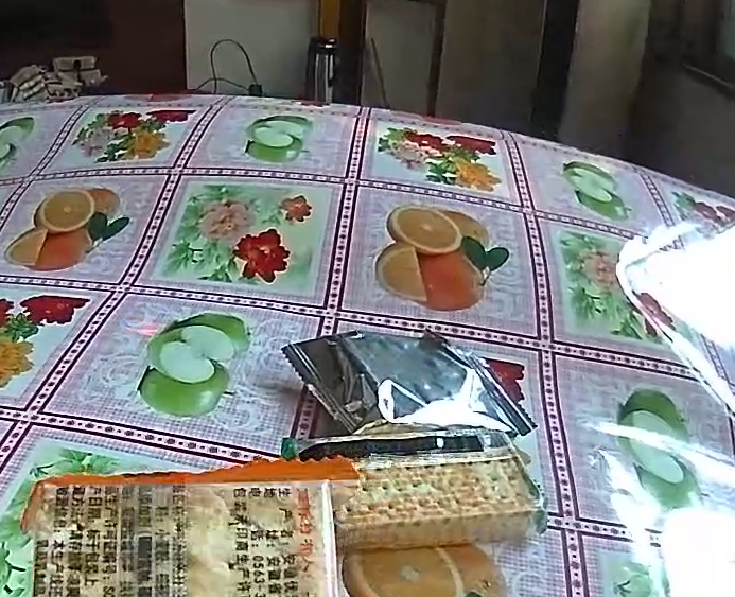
- Find the depth of pixel (x=170, y=20). Answer in a sentence.
- I'd estimate 2205mm.
- What distance separates pixel (x=647, y=84) from the camera? Tell me briefly.
- 1910mm.
- Camera distance of pixel (x=67, y=337)? Tell me briefly.
- 316mm, roughly.
- Quick check: how far is pixel (x=647, y=84) from pixel (x=591, y=573)? Answer in a sentence.
- I'd say 2043mm.
